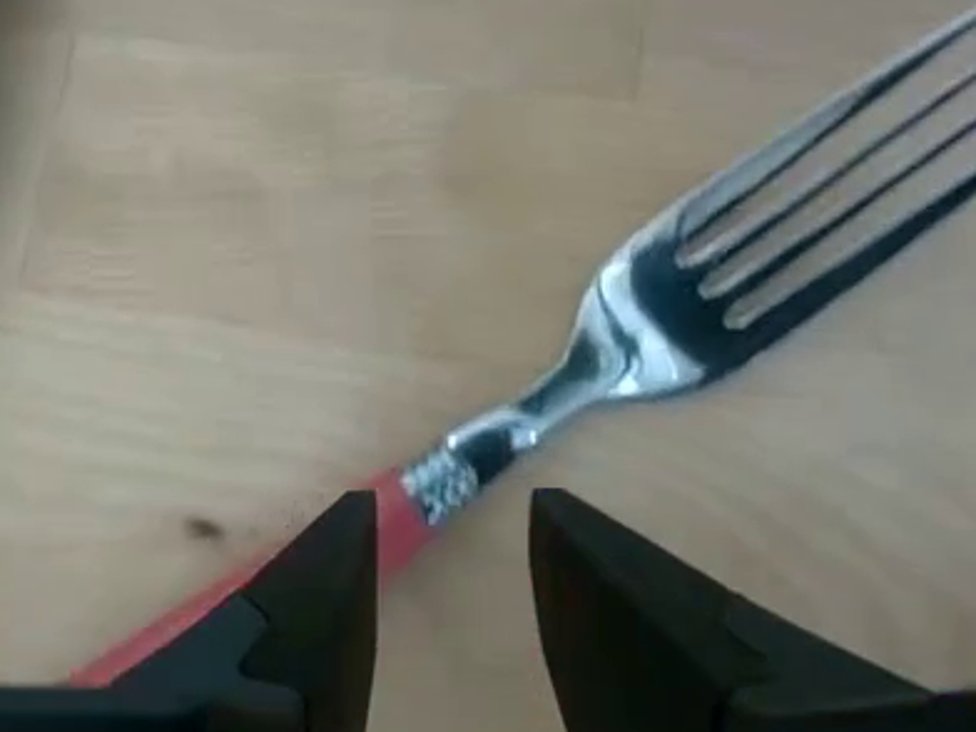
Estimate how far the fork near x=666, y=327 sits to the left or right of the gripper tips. I need to move sideways to line up with the fork near x=666, y=327, and the move is 0.036 m to the right.
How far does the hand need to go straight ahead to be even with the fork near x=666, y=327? The forward distance from the fingertips along the tool axis to the fork near x=666, y=327 is 0.026 m.
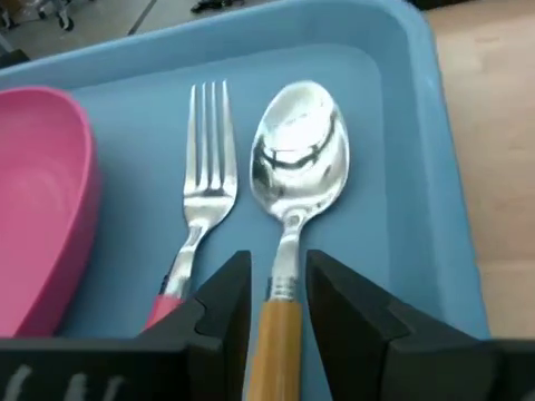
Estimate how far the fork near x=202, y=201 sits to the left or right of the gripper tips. I need to move sideways to line up with the fork near x=202, y=201, and the move is 0.028 m to the left.
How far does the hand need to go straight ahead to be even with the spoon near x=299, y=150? The forward distance from the fingertips along the tool axis to the spoon near x=299, y=150 is 0.044 m.
